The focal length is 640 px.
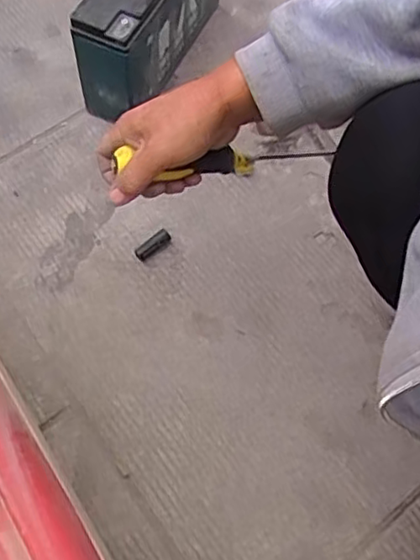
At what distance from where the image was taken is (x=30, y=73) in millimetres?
844

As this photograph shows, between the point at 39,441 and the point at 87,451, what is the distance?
0.310m

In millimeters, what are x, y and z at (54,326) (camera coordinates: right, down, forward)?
(-173, 51, 711)

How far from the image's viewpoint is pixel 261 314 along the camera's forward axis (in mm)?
727

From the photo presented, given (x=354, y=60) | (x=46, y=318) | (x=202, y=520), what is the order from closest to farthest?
(x=354, y=60) < (x=202, y=520) < (x=46, y=318)

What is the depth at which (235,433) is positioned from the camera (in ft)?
2.223

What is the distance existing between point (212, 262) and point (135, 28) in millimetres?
280

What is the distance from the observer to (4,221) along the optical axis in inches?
29.71

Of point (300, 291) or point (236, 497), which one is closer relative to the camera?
point (236, 497)

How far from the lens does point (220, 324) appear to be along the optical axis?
0.719 m

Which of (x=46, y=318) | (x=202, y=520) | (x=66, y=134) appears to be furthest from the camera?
(x=66, y=134)

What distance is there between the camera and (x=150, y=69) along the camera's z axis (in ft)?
2.525

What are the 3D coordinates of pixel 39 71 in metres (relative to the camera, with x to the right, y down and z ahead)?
(-0.236, -0.287, 0.850)

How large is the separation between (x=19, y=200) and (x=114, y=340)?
0.214m

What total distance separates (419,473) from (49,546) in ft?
1.489

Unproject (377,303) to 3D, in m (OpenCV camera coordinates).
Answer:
(0.188, 0.025, 0.746)

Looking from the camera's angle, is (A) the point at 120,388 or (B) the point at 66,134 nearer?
(A) the point at 120,388

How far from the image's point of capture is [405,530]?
2.140 ft

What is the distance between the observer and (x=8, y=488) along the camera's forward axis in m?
0.328

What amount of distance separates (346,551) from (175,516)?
0.535 ft

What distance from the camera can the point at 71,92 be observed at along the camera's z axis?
83.9 centimetres

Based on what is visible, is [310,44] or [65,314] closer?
[310,44]

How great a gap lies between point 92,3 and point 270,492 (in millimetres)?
542
